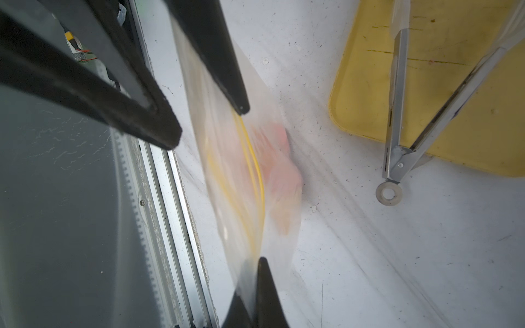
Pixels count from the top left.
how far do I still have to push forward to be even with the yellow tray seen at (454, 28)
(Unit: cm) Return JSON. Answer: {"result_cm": 18.6}
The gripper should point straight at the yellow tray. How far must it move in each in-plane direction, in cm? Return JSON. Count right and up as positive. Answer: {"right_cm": 22.1, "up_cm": 12.3}
